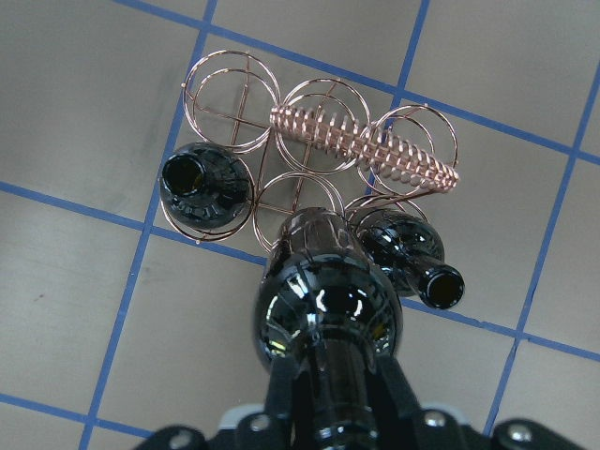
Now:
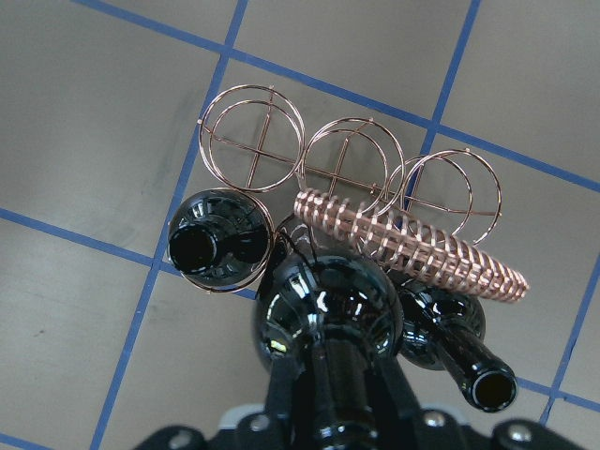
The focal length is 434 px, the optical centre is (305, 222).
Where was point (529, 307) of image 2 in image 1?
[492, 257]
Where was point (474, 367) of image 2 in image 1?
[427, 272]
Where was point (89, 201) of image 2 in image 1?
[81, 171]
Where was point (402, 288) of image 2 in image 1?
[371, 227]
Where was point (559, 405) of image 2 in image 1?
[523, 346]
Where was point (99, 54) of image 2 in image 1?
[85, 33]
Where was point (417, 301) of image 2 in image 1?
[384, 236]
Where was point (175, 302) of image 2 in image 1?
[167, 263]
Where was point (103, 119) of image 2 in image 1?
[91, 93]
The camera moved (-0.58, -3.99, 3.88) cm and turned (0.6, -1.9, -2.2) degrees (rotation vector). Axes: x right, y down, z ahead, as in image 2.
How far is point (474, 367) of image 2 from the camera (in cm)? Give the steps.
Match in image 1: (427, 272)
Lens distortion: small
With the camera's turn undone = (427, 272) rotated by (-0.6, 1.9, 2.2) degrees = (441, 282)
Shift in y = 282 - 367 = -85 px
Pixels from centre = 282 - 222 = 60 px
Depth = (focal length · move down - pixels from centre · move ahead) / shift = (434 · (-3.99) - 60 · 3.88) / (-85) = (-1731.66 - 232.8) / (-85) = -1964.46 / (-85) = 23.1 cm
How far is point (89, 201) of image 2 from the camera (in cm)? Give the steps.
Match in image 1: (81, 171)
Lens distortion: small
With the camera's turn undone = (81, 171) rotated by (-0.6, 1.9, 2.2) degrees = (101, 168)
Shift in y = 168 - 201 = -33 px
Pixels from centre = 168 - 222 = -54 px
Depth = (focal length · move down - pixels from centre · move ahead) / shift = (434 · (-3.99) - (-54) · 3.88) / (-33) = (-1731.66 - (-209.52)) / (-33) = -1522.14 / (-33) = 46.1 cm
